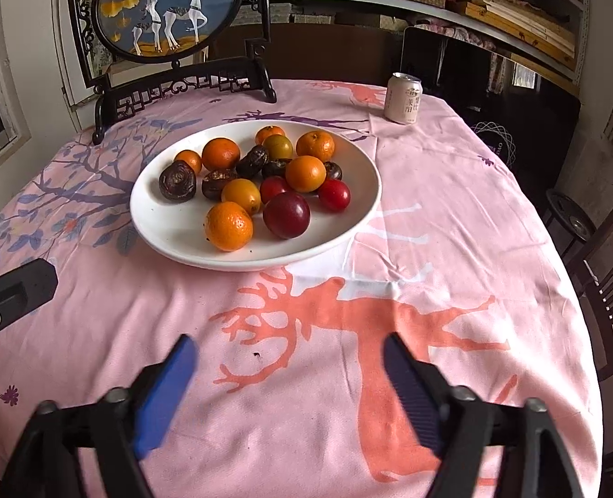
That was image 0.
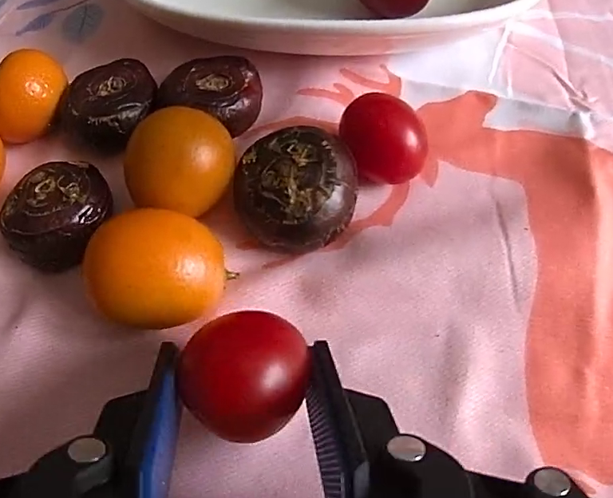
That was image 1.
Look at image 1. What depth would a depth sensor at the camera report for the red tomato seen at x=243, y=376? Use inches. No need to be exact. roughly 4 inches
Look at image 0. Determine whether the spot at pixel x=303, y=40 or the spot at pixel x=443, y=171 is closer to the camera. the spot at pixel x=443, y=171
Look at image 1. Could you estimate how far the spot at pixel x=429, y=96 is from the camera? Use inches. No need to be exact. roughly 8 inches
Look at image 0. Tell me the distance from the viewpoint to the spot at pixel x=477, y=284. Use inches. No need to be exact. roughly 9 inches
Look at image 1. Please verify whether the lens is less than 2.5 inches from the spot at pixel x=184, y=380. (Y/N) N
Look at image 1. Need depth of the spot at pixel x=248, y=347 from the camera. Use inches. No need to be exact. roughly 4 inches
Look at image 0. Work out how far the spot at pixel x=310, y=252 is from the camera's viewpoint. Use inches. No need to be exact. roughly 8 inches
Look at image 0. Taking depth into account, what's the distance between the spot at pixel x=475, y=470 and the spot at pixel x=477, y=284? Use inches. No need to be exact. roughly 9 inches
